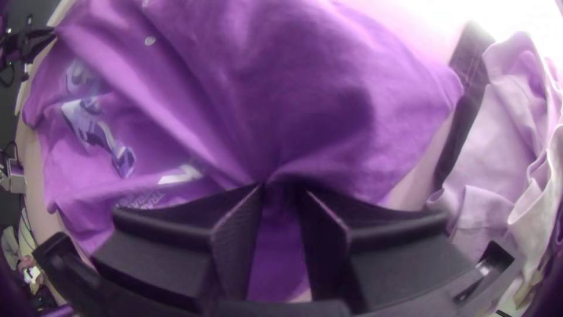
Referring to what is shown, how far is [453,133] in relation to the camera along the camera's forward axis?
0.394ft

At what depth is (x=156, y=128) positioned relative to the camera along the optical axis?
0.12m

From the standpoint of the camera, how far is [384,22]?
0.14m

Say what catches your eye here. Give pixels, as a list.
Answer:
- shirt (305, 88)

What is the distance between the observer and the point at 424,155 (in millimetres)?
121

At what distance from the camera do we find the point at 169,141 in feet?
0.38

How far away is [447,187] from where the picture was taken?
0.314ft

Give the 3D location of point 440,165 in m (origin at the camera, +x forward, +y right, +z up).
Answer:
(0.118, 0.121, -0.024)

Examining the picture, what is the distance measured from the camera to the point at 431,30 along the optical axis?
13.6 cm

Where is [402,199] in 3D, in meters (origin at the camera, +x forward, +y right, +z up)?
(0.118, 0.083, -0.045)

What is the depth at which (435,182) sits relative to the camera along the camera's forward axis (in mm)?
117

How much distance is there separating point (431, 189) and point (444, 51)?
0.13 metres

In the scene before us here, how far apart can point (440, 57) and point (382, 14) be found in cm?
6.7
